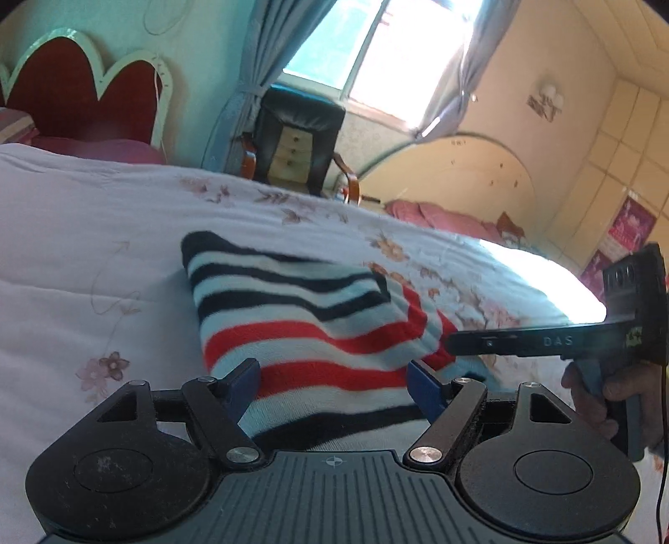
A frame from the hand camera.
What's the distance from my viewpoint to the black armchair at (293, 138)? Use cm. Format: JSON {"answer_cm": 143.9}
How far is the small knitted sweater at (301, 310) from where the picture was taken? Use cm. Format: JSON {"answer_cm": 23.0}
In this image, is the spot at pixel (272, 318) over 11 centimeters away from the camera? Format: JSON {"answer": true}
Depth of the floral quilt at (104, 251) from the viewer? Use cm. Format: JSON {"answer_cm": 24.1}
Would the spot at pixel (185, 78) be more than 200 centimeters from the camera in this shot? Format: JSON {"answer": false}
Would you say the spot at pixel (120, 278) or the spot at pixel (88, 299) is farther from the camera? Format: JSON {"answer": "spot at pixel (120, 278)"}
